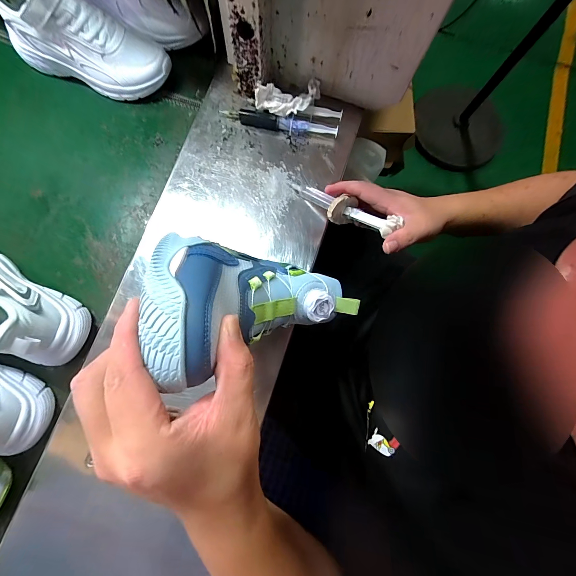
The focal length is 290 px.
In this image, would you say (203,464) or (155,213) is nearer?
(203,464)

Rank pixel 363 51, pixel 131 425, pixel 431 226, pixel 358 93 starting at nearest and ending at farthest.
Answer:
pixel 131 425, pixel 431 226, pixel 363 51, pixel 358 93

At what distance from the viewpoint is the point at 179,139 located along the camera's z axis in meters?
0.461

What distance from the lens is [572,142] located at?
58.01 inches

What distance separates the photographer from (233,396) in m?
0.158

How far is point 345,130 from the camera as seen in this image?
44.4 centimetres

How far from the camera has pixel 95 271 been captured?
420mm

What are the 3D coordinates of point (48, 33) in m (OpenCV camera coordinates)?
(-0.340, -0.361, 0.408)

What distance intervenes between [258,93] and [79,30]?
0.263 metres

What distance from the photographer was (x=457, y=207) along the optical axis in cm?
35.1

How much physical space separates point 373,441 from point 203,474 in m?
0.179

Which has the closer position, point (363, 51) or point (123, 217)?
point (363, 51)

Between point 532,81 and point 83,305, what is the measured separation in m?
1.787

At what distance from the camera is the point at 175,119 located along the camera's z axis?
18.55 inches

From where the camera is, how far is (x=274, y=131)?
1.442 ft

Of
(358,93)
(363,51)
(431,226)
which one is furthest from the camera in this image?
(358,93)

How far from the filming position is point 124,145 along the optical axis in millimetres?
457

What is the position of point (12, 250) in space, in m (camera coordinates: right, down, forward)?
(-0.393, -0.054, 0.411)

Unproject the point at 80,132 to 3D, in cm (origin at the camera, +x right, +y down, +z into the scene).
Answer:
(-32.5, -24.3, 45.2)

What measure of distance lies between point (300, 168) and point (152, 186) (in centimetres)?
23.1

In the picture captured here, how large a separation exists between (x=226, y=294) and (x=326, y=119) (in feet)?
1.241

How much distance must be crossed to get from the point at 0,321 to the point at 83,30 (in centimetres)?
40.9

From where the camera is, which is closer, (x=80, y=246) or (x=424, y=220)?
(x=424, y=220)
